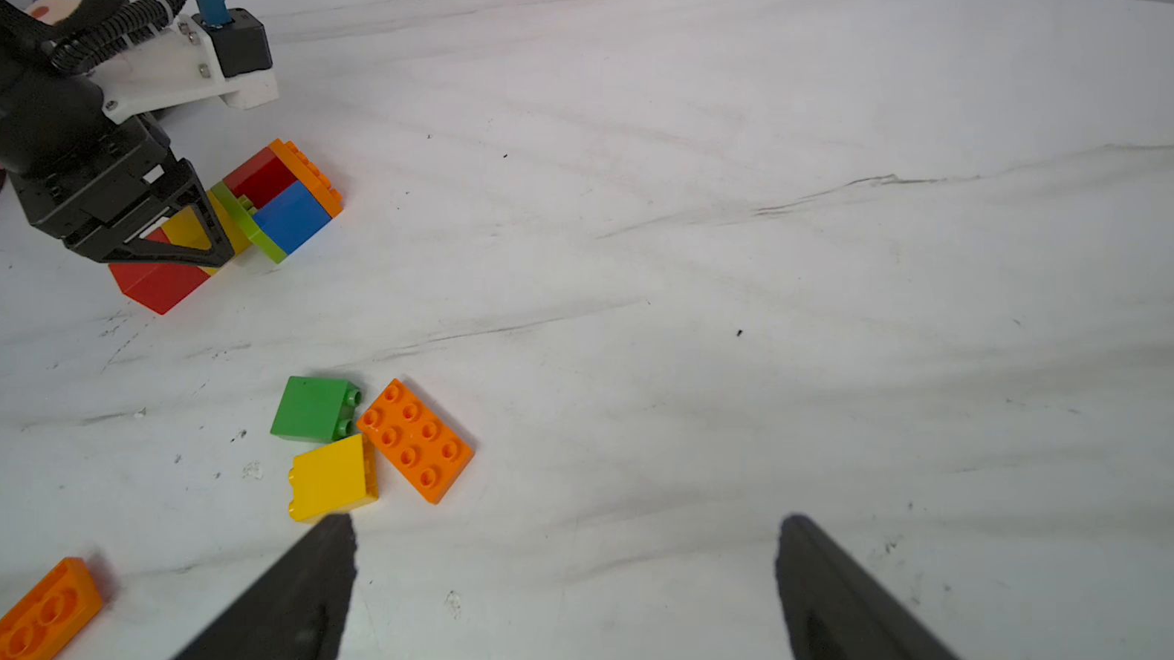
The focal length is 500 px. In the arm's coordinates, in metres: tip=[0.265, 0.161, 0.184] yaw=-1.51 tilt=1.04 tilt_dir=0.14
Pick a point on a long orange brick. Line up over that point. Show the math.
Long orange brick: at (21, 641)
Going straight down, the gripper lands at: (609, 591)
Error right in the picture ≈ -0.297 m
Error up in the picture ≈ -0.024 m
Picture right, in the arm's axes = (cos(yaw), sin(yaw)) = (cos(-1.51), sin(-1.51)) = (0.061, -0.998)
Picture up, in the arm's axes = (-sin(yaw), cos(yaw)) = (0.998, 0.061)
Move = error right · picture right + error up · picture up = -0.297 · (0.061, -0.998) + (-0.024) · (0.998, 0.061) = (-0.042, 0.295) m
Target = tip + move = (0.265, 0.161) + (-0.042, 0.295) = (0.223, 0.456) m
Length of the move = √((-0.042)² + 0.295²) = 0.298 m
Already lined up (within 0.02 m)? 0.298 ≥ 0.02, so no
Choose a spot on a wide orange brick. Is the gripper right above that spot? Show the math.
Wide orange brick: at (417, 440)
Going straight down, the gripper lands at: (609, 591)
Error right in the picture ≈ -0.102 m
Error up in the picture ≈ 0.065 m
Picture right, in the arm's axes = (cos(yaw), sin(yaw)) = (cos(-1.51), sin(-1.51)) = (0.061, -0.998)
Picture up, in the arm's axes = (-sin(yaw), cos(yaw)) = (0.998, 0.061)
Move = error right · picture right + error up · picture up = -0.102 · (0.061, -0.998) + 0.065 · (0.998, 0.061) = (0.059, 0.106) m
Target = tip + move = (0.265, 0.161) + (0.059, 0.106) = (0.324, 0.267) m
Length of the move = √(0.059² + 0.106²) = 0.121 m
Lined up (within 0.02 m)? 0.121 ≥ 0.02, so no
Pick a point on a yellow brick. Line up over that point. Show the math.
Yellow brick: at (333, 478)
Going straight down, the gripper lands at: (609, 591)
Error right in the picture ≈ -0.143 m
Error up in the picture ≈ 0.046 m
Picture right, in the arm's axes = (cos(yaw), sin(yaw)) = (cos(-1.51), sin(-1.51)) = (0.061, -0.998)
Picture up, in the arm's axes = (-sin(yaw), cos(yaw)) = (0.998, 0.061)
Move = error right · picture right + error up · picture up = -0.143 · (0.061, -0.998) + 0.046 · (0.998, 0.061) = (0.037, 0.146) m
Target = tip + move = (0.265, 0.161) + (0.037, 0.146) = (0.302, 0.307) m
Length of the move = √(0.037² + 0.146²) = 0.151 m
Already lined up (within 0.02 m)? 0.151 ≥ 0.02, so no
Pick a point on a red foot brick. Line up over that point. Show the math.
Red foot brick: at (157, 288)
Going straight down, the gripper lands at: (609, 591)
Error right in the picture ≈ -0.295 m
Error up in the picture ≈ 0.158 m
Picture right, in the arm's axes = (cos(yaw), sin(yaw)) = (cos(-1.51), sin(-1.51)) = (0.061, -0.998)
Picture up, in the arm's axes = (-sin(yaw), cos(yaw)) = (0.998, 0.061)
Move = error right · picture right + error up · picture up = -0.295 · (0.061, -0.998) + 0.158 · (0.998, 0.061) = (0.140, 0.304) m
Target = tip + move = (0.265, 0.161) + (0.140, 0.304) = (0.405, 0.465) m
Length of the move = √(0.140² + 0.304²) = 0.335 m
Already lined up (within 0.02 m)? 0.335 ≥ 0.02, so no
